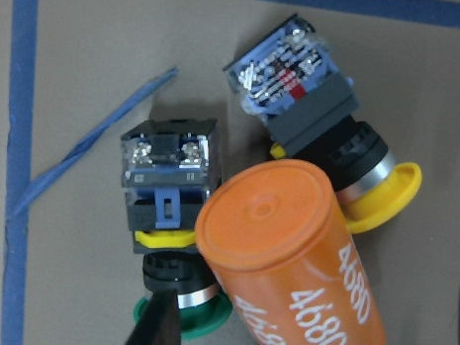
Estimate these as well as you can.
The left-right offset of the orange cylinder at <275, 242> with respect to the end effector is 1.3 centimetres left.
